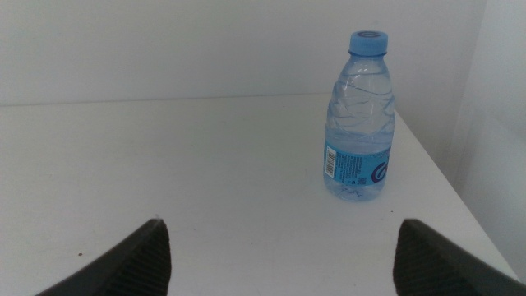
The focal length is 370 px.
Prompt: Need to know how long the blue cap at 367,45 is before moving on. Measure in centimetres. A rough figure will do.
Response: 3 centimeters.

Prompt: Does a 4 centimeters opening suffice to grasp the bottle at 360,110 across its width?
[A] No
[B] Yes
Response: A

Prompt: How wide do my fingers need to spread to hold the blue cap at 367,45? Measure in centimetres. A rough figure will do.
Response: 2 centimeters.

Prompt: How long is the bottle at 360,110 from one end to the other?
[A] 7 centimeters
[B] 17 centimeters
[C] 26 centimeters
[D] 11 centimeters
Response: B

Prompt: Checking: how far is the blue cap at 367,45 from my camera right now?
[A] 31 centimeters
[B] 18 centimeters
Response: A

